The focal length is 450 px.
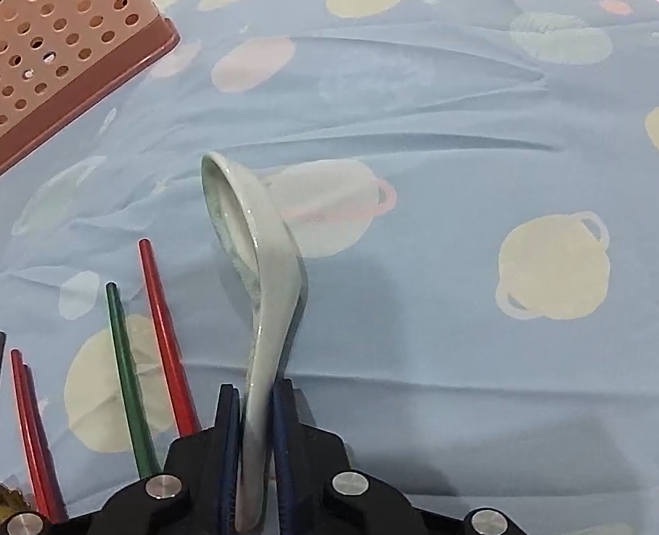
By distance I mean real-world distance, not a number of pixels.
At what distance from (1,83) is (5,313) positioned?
0.525 ft

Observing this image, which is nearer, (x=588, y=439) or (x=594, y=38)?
(x=588, y=439)

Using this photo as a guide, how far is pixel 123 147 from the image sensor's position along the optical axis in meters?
0.21

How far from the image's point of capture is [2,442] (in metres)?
0.14

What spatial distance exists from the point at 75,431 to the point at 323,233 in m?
0.11

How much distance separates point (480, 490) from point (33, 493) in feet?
0.49

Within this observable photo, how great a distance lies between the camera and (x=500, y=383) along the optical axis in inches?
4.30

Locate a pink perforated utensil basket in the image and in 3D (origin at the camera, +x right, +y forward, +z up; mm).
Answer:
[14,33], at (-185, 198, 150)

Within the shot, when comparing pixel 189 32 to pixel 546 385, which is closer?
pixel 546 385

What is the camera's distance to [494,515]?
6.8 cm

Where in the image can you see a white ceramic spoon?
(255, 251)

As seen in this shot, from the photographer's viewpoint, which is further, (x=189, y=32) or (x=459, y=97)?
(x=189, y=32)

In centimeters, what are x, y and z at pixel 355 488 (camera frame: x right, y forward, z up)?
(0.6, 7.5, -4.0)

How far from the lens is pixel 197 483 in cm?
7.7

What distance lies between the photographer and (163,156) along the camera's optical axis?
0.643ft

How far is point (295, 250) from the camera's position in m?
0.14

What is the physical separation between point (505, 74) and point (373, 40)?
67mm

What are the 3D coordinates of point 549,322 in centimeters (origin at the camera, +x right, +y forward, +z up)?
(6.1, 11.3, -1.4)

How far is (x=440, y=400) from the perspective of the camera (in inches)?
4.39
